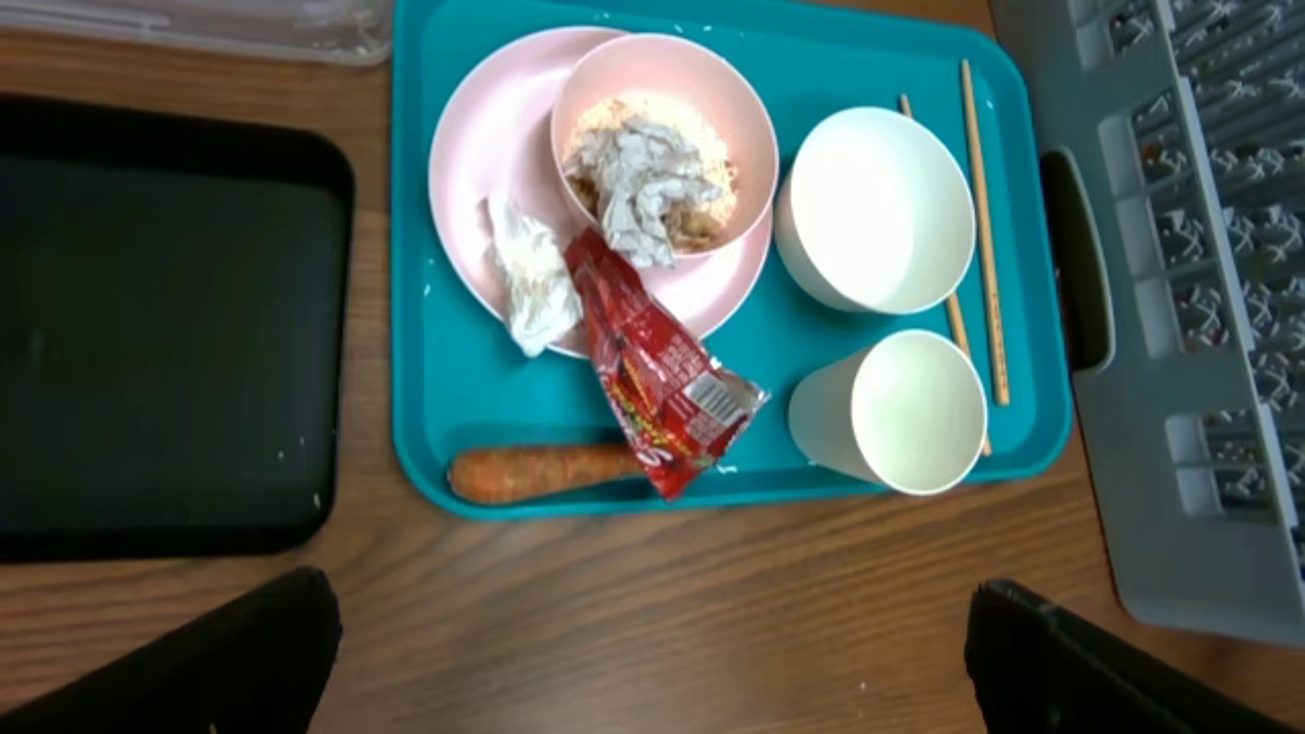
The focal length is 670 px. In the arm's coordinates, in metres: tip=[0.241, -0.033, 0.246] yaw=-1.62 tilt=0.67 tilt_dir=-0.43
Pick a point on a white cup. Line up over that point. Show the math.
White cup: pixel (885, 408)
Going straight down, the gripper lands at: (512, 514)
Offset right in the image ≈ 0.175 m
Offset up in the image ≈ 0.054 m
Image right, in the arm's axes = (cos(yaw), sin(yaw)) = (cos(-1.62), sin(-1.62)) = (-0.049, -0.999)
Image up, in the arm's axes = (-sin(yaw), cos(yaw)) = (0.999, -0.049)
Move = offset right * image right + offset up * image up = 0.175 * (-0.049, -0.999) + 0.054 * (0.999, -0.049) = (0.045, -0.177) m
Target = tip + move = (0.241, -0.033) + (0.045, -0.177) = (0.286, -0.210) m
Distance to move = sqrt(0.045^2 + (-0.177)^2) = 0.183 m
Lined up to begin with (within 0.02 m)? 0.183 >= 0.02, so no
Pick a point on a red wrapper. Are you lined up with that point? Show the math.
Red wrapper: pixel (682, 400)
Going straight down, the gripper lands at: (512, 514)
Offset right in the image ≈ 0.073 m
Offset up in the image ≈ 0.055 m
Image right, in the arm's axes = (cos(yaw), sin(yaw)) = (cos(-1.62), sin(-1.62)) = (-0.049, -0.999)
Image up, in the arm's axes = (-sin(yaw), cos(yaw)) = (0.999, -0.049)
Move = offset right * image right + offset up * image up = 0.073 * (-0.049, -0.999) + 0.055 * (0.999, -0.049) = (0.051, -0.076) m
Target = tip + move = (0.241, -0.033) + (0.051, -0.076) = (0.292, -0.109) m
Distance to move = sqrt(0.051^2 + (-0.076)^2) = 0.092 m
Lined up (within 0.02 m)? 0.092 >= 0.02, so no
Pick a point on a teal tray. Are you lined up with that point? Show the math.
Teal tray: pixel (826, 60)
Going straight down, the gripper lands at: (512, 514)
Offset right in the image ≈ 0.187 m
Offset up in the image ≈ 0.287 m
Image right, in the arm's axes = (cos(yaw), sin(yaw)) = (cos(-1.62), sin(-1.62)) = (-0.049, -0.999)
Image up, in the arm's axes = (-sin(yaw), cos(yaw)) = (0.999, -0.049)
Move = offset right * image right + offset up * image up = 0.187 * (-0.049, -0.999) + 0.287 * (0.999, -0.049) = (0.278, -0.201) m
Target = tip + move = (0.241, -0.033) + (0.278, -0.201) = (0.519, -0.234) m
Distance to move = sqrt(0.278^2 + (-0.201)^2) = 0.343 m
Lined up (within 0.02 m)? 0.343 >= 0.02, so no
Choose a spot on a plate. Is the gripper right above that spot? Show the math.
Plate: pixel (492, 153)
Going straight down, the gripper lands at: (512, 514)
Offset right in the image ≈ -0.019 m
Offset up in the image ≈ 0.185 m
Image right, in the arm's axes = (cos(yaw), sin(yaw)) = (cos(-1.62), sin(-1.62)) = (-0.049, -0.999)
Image up, in the arm's axes = (-sin(yaw), cos(yaw)) = (0.999, -0.049)
Move = offset right * image right + offset up * image up = -0.019 * (-0.049, -0.999) + 0.185 * (0.999, -0.049) = (0.186, 0.010) m
Target = tip + move = (0.241, -0.033) + (0.186, 0.010) = (0.427, -0.023) m
Distance to move = sqrt(0.186^2 + 0.010^2) = 0.186 m
Lined up (within 0.02 m)? 0.186 >= 0.02, so no
